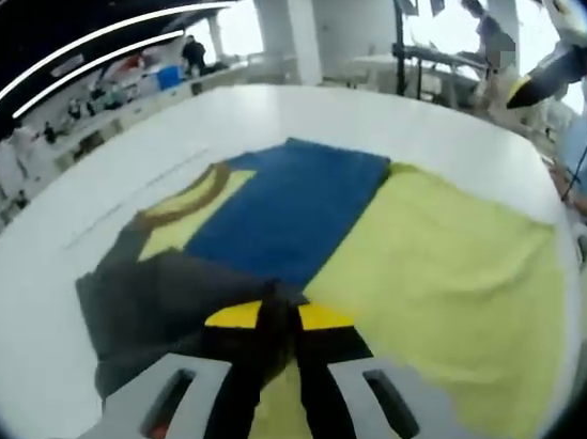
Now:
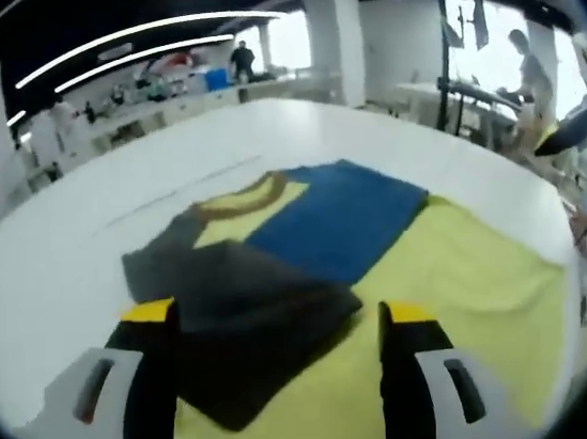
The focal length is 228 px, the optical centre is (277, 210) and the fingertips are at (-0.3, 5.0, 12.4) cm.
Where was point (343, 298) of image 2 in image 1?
[290, 298]
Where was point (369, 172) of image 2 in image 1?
[318, 148]
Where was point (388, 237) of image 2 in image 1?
[349, 217]
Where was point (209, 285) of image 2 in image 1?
[157, 303]
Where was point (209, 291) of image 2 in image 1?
[158, 310]
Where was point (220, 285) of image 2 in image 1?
[162, 304]
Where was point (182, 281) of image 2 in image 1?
[130, 301]
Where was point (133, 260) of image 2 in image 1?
[84, 283]
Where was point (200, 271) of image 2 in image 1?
[144, 288]
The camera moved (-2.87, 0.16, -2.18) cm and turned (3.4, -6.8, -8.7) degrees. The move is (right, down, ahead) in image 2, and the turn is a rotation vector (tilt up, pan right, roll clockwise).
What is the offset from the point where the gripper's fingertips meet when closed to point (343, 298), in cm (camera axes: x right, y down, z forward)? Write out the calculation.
Same point in image 1: (290, 298)
Lens distortion: too large to triangulate
Depth: about 14.5 cm
Right of the camera: about 4.6 cm
Down from the camera: about 6.1 cm
From the fingertips = (right, down, depth) - fingertips = (4.6, 6.1, 14.5) - (-0.3, 5.0, 12.4) = (4.9, 1.1, 2.1) cm
Would closing now pinch that exact spot? no
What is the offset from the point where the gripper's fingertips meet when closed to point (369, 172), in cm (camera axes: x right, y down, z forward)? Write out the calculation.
Same point in image 1: (318, 148)
Lens distortion: too large to triangulate
Depth: about 28.4 cm
Right of the camera: about 12.3 cm
Down from the camera: about -5.0 cm
From the fingertips = (right, down, depth) - fingertips = (12.3, -5.0, 28.4) - (-0.3, 5.0, 12.4) = (12.6, -10.0, 16.0) cm
Would closing now pinch that exact spot? no
